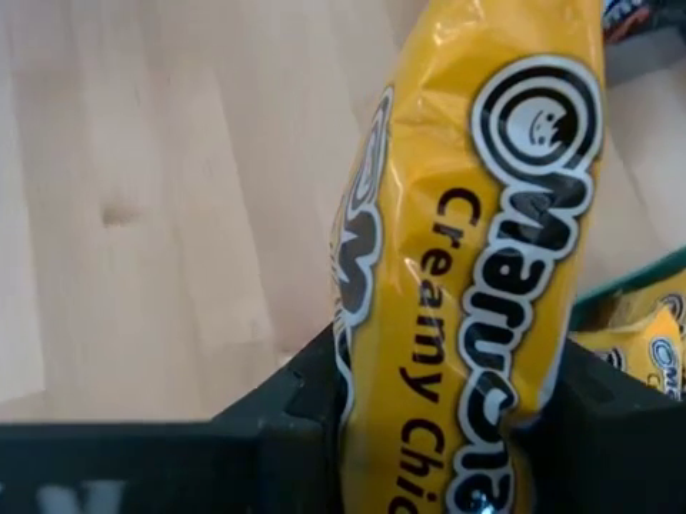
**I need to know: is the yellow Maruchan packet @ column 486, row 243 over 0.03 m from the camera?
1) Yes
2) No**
1

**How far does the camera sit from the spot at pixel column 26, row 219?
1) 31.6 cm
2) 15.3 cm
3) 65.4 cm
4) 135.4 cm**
1

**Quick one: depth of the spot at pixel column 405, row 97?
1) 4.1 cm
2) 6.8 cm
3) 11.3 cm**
2

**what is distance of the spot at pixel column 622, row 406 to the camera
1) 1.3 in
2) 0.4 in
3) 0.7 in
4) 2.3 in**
4

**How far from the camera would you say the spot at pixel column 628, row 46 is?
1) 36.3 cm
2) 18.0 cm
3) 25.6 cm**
1

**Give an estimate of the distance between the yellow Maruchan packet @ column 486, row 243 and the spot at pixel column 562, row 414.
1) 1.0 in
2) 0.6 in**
1

